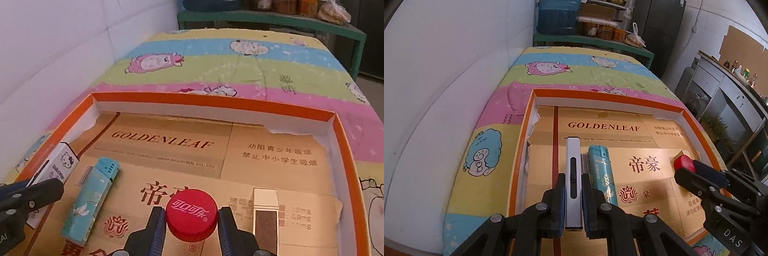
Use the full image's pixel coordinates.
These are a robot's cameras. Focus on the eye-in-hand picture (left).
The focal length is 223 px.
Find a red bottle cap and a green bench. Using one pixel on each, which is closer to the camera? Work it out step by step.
Red bottle cap: pixel (192, 218), depth: about 11.7 cm
Green bench: pixel (269, 16), depth: about 71.6 cm
Comparison: 11.7 < 71.6
Answer: red bottle cap
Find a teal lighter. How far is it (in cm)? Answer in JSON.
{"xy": [93, 197], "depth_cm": 16.9}
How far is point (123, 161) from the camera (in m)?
0.211
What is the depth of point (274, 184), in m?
0.178
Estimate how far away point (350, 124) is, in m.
0.235
